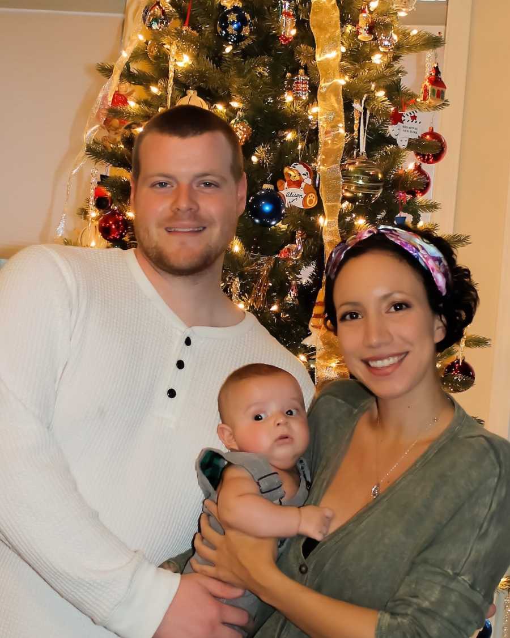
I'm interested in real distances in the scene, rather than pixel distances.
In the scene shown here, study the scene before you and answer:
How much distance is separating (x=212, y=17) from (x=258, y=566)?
1.99 meters

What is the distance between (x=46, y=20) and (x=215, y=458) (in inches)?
150

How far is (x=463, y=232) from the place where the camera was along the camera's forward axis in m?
3.96

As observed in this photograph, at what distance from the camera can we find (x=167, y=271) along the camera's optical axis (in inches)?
75.2

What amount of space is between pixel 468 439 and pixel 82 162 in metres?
1.95

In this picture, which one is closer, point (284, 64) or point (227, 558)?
point (227, 558)

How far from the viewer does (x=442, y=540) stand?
4.44ft

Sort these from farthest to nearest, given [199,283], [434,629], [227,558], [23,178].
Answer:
[23,178] > [199,283] > [227,558] > [434,629]

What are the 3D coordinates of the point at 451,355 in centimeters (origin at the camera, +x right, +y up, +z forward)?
(76, -14, 275)

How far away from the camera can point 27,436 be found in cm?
155

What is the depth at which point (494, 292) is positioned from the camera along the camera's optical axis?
3.78m

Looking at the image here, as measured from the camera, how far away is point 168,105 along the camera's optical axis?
260 cm

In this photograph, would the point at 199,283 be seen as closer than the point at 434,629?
No

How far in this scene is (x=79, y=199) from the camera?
4.29 metres

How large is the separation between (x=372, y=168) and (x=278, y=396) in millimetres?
1095

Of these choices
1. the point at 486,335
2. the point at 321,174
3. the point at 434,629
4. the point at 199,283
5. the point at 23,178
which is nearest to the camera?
the point at 434,629

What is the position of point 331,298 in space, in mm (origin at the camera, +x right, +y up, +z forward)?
(189, 51, 1751)

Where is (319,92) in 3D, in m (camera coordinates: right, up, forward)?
(0.23, 0.79, 2.47)

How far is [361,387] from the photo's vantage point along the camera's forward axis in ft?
6.16

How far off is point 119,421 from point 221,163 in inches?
29.8

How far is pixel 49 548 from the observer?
1.51 metres

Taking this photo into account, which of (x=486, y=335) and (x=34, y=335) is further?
(x=486, y=335)

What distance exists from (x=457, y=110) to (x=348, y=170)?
1.73 metres
